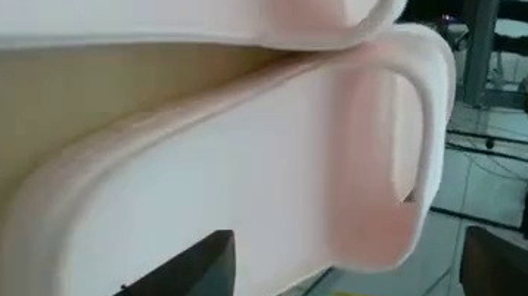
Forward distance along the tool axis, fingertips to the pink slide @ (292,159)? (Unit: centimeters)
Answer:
The approach-axis offset between the TCP and the pink slide @ (292,159) is 6.8 centimeters.
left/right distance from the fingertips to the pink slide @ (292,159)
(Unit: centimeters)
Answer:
The side offset from the fingertips to the pink slide @ (292,159) works out to 1.4 centimeters left.
